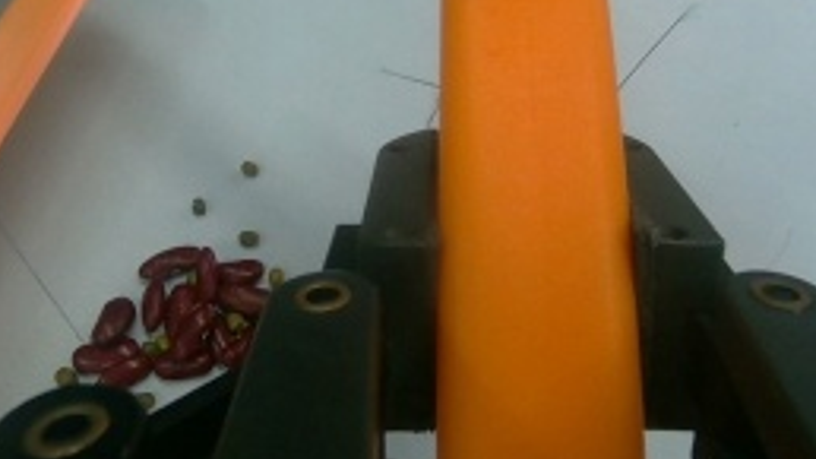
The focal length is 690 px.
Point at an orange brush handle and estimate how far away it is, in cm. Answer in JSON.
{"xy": [539, 416], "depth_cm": 7.2}
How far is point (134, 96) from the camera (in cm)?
23.1
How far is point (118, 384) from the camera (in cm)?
17.6
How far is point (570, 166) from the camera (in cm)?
8.5
